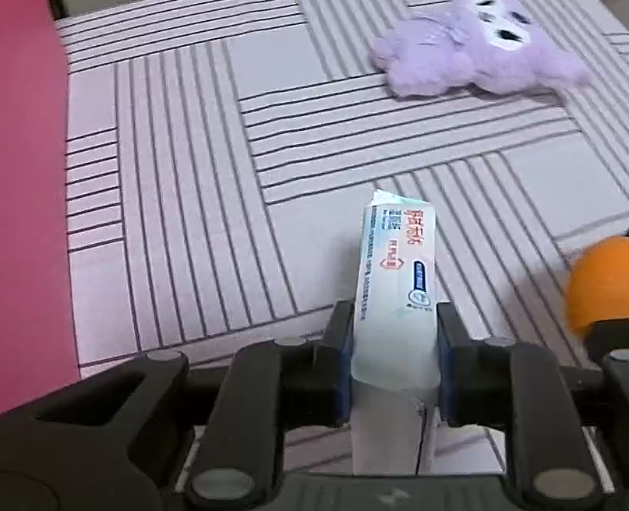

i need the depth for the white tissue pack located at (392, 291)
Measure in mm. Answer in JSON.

{"result_mm": 151}

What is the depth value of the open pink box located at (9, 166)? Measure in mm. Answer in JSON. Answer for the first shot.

{"result_mm": 205}

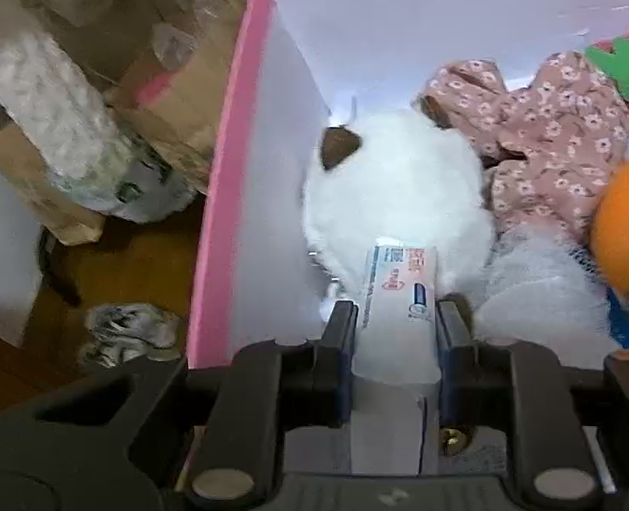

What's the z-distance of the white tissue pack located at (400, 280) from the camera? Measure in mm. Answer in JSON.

{"result_mm": 158}

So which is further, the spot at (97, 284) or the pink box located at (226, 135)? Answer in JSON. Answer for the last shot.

{"result": "spot at (97, 284)"}

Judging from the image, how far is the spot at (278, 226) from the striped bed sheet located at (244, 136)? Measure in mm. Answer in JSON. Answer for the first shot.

{"result_mm": 62}

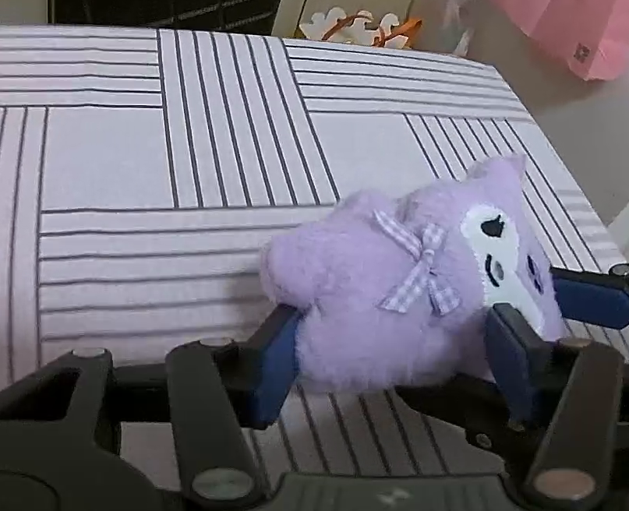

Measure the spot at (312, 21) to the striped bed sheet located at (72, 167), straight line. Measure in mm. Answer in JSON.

{"result_mm": 1029}

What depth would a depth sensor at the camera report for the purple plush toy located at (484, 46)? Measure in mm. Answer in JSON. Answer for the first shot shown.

{"result_mm": 295}

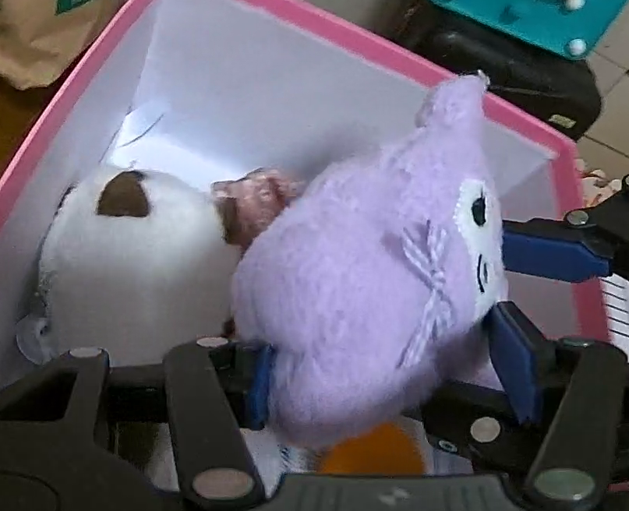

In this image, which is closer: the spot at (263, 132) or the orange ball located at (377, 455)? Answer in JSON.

{"result": "orange ball located at (377, 455)"}

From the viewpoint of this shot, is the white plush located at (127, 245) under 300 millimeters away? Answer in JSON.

{"result": true}

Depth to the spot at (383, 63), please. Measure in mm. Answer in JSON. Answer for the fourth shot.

{"result_mm": 241}

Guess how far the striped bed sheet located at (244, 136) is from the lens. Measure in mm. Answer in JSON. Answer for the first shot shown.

{"result_mm": 307}

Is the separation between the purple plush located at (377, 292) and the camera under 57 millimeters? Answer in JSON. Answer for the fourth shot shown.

{"result": false}

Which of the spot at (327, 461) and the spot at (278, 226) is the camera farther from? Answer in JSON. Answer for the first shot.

{"result": "spot at (278, 226)"}

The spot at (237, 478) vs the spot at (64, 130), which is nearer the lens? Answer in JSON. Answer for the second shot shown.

{"result": "spot at (237, 478)"}

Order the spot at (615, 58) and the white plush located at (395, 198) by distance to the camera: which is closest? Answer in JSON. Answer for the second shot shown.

{"result": "white plush located at (395, 198)"}

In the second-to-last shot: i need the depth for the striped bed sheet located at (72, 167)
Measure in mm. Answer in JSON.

{"result_mm": 224}

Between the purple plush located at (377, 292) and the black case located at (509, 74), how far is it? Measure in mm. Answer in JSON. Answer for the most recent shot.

{"result_mm": 778}

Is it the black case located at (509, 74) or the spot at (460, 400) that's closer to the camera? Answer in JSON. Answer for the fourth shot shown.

{"result": "spot at (460, 400)"}

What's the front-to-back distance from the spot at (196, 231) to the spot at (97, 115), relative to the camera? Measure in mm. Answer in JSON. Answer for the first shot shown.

{"result_mm": 43}

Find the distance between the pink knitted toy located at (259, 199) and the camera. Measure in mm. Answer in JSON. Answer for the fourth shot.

{"result_mm": 230}

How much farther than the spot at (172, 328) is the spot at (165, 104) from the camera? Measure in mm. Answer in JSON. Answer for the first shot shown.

{"result_mm": 71}

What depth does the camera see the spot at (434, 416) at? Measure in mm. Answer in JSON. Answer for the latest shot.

{"result_mm": 140}

